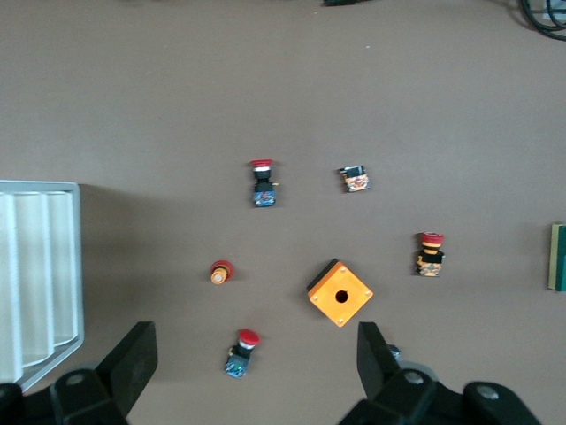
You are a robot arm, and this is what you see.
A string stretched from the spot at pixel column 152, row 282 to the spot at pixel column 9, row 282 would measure 0.208 m.
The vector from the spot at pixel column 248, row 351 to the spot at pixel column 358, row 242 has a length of 0.272 m.
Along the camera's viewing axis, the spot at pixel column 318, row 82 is 0.586 m out.
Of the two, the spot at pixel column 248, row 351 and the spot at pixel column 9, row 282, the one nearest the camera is the spot at pixel column 9, row 282.
